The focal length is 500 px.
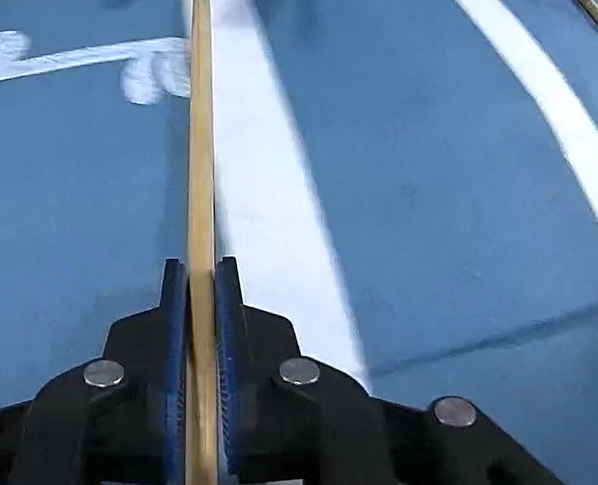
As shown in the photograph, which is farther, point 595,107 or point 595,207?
point 595,107

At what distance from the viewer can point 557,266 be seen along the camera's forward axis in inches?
6.04

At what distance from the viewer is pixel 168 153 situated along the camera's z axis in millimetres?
153

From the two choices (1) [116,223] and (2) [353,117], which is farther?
(2) [353,117]

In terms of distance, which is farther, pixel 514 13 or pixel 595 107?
pixel 514 13

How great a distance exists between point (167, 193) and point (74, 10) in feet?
0.35

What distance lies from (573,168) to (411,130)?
0.07m

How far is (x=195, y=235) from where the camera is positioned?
0.420 feet

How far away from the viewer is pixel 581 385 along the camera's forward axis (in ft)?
0.44

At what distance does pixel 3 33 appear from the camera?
0.17 meters

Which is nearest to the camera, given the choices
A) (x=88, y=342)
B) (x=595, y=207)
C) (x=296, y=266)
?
(x=88, y=342)

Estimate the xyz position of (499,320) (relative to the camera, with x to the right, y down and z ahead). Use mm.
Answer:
(60, 25, 142)

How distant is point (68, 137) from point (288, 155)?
7.3 centimetres

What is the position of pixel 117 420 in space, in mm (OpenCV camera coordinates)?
(-27, 29, 72)

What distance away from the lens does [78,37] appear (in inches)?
6.89

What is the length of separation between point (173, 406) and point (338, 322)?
2.62 inches

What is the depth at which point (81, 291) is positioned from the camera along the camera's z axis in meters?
0.13

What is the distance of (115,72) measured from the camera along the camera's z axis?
0.549ft

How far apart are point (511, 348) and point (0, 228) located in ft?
0.51

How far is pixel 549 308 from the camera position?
14.6 centimetres

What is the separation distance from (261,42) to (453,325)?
0.414 feet

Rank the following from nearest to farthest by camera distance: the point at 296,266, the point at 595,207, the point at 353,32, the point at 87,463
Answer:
the point at 87,463 < the point at 296,266 < the point at 595,207 < the point at 353,32

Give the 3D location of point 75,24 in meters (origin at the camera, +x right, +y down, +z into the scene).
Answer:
(-0.091, -0.089, 0.178)
